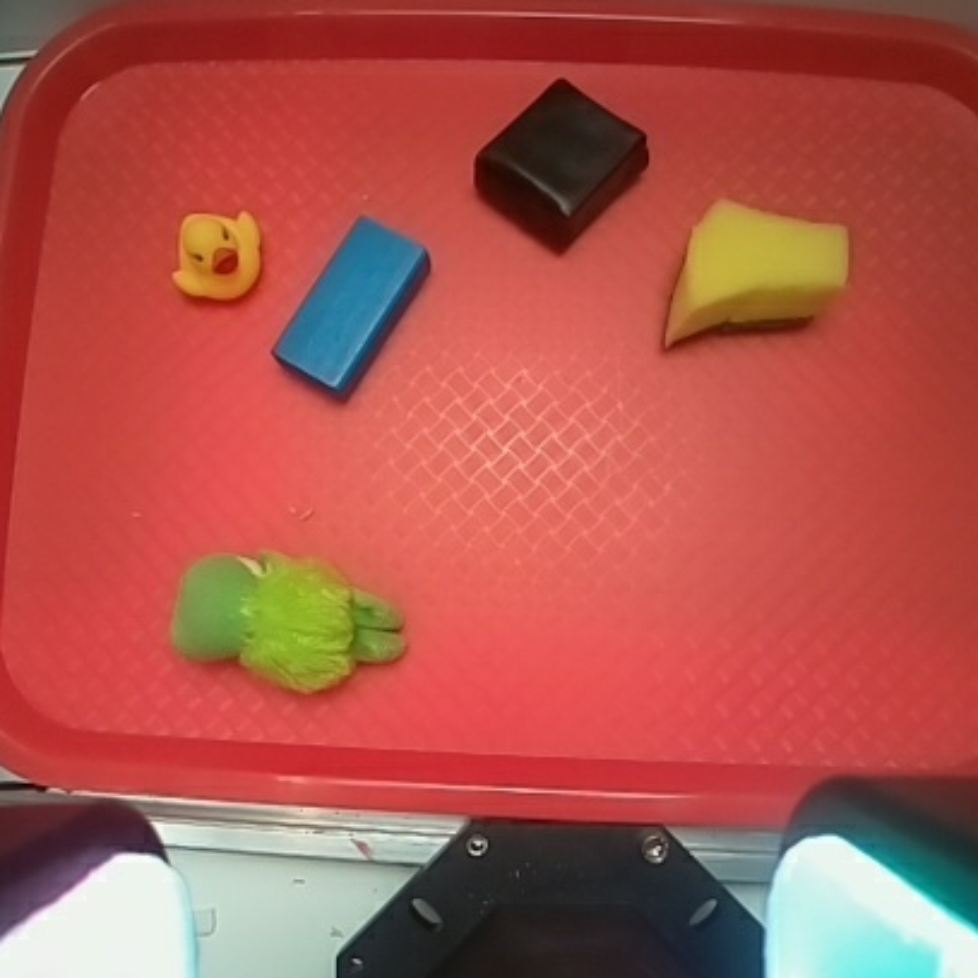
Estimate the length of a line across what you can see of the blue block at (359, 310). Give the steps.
Real size: about 3.7 cm
Opposite edges: (315, 281), (387, 328)
Size in pixels = sqrt((387 - 315)^2 + (328 - 281)^2) = 86 px
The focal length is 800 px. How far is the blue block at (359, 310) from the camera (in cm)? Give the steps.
Depth = focal length * real size / size in pixels = 800 * 3.7 / 86 = 34.4 cm
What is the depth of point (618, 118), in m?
0.319
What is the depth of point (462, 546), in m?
0.321
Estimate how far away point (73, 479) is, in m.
0.326
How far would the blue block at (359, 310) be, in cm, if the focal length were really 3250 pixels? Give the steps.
Depth = focal length * real size / size in pixels = 3250 * 3.7 / 86 = 139.8 cm
